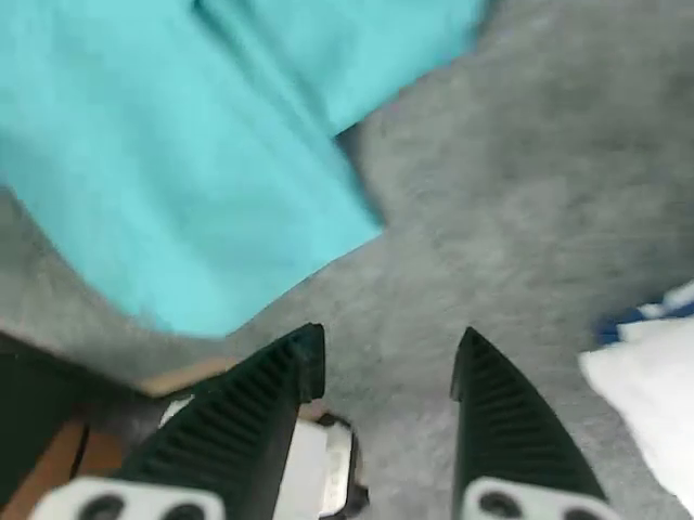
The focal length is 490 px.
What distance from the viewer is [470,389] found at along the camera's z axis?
0.338 ft

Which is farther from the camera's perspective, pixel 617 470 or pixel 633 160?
pixel 617 470

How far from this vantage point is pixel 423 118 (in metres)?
0.176

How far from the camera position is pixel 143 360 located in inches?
9.63

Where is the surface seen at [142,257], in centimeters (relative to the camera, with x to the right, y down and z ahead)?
(-9.3, -0.1, 21.2)

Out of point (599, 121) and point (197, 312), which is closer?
point (599, 121)

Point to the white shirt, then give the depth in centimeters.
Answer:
(651, 369), 18.3 centimeters

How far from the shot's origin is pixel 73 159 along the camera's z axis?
0.191m

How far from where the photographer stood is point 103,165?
0.627 ft

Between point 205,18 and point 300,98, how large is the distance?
39mm

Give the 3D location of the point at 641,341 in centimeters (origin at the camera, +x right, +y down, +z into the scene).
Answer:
(10.6, 3.0, 18.4)

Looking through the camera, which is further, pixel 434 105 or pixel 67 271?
pixel 67 271

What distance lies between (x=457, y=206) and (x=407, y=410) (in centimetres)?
11.4

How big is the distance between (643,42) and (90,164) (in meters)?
0.203

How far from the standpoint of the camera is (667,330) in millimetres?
179

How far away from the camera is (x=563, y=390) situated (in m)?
0.239

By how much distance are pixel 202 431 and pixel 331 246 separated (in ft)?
0.396

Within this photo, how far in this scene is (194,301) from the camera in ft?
0.731
